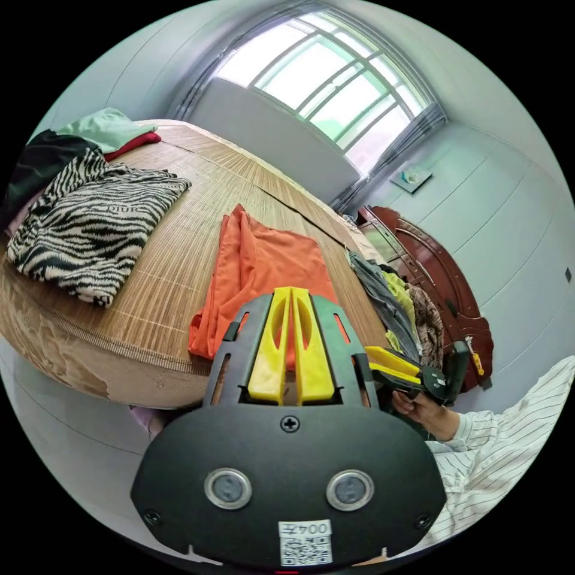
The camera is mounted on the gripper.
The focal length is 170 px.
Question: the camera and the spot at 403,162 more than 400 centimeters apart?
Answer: no

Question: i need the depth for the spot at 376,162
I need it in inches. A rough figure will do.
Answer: about 74 inches

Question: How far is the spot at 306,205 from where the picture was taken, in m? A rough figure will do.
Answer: about 1.07 meters

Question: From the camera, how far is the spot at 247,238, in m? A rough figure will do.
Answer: about 0.34 meters

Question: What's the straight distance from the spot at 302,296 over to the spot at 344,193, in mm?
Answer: about 2761 millimeters

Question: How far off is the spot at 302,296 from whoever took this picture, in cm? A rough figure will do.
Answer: about 12 centimeters

